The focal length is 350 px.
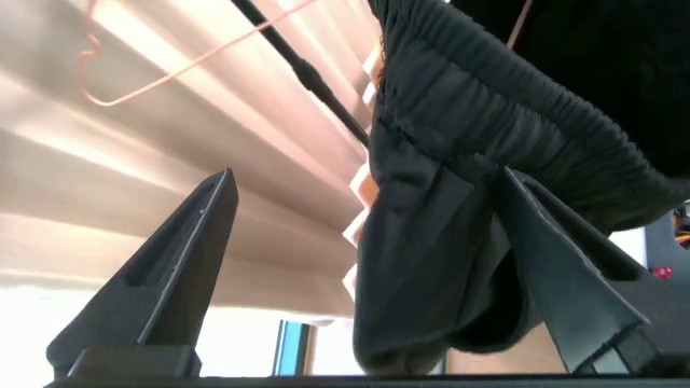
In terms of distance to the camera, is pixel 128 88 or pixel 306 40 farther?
pixel 306 40

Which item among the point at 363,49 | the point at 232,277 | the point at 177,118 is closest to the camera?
the point at 177,118

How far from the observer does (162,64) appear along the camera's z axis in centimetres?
56.2

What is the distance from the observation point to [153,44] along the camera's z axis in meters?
0.547

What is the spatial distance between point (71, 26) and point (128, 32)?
7.1 cm

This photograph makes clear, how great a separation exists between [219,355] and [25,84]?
2.787 feet

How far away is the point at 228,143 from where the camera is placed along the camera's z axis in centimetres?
68.9

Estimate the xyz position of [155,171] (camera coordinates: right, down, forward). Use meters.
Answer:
(-0.301, -0.039, 0.574)

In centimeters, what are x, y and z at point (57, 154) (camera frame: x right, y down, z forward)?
(-36.9, -5.4, 45.7)

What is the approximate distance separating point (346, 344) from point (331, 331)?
0.267ft

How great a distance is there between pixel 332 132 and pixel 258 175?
0.292 meters

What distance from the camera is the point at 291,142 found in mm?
868

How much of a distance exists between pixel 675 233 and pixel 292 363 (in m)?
1.160

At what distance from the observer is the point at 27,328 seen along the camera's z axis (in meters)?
0.603

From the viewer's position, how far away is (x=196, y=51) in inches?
24.35

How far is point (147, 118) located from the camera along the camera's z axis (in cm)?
55.2

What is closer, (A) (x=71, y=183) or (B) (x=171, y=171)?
(A) (x=71, y=183)

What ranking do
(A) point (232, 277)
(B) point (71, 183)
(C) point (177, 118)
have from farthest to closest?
(A) point (232, 277) > (C) point (177, 118) > (B) point (71, 183)

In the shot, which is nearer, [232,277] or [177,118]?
[177,118]

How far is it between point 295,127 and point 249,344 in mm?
726

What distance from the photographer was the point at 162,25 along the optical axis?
0.556 meters

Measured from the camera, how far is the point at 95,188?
499 millimetres

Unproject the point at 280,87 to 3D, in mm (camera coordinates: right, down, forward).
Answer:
(-134, -243, 792)
